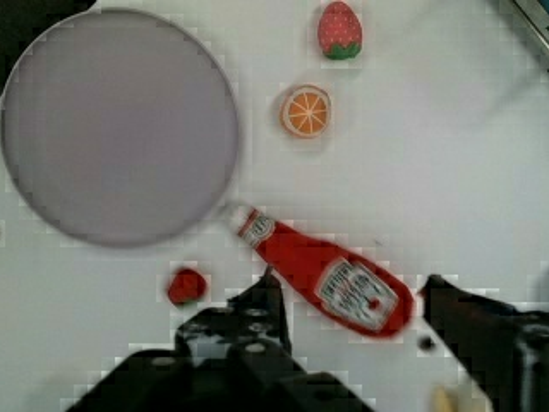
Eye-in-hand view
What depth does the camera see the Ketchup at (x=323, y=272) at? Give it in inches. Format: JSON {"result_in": 21.1}
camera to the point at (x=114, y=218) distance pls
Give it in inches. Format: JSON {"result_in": 21.6}
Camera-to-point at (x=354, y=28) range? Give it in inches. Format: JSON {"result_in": 22.2}
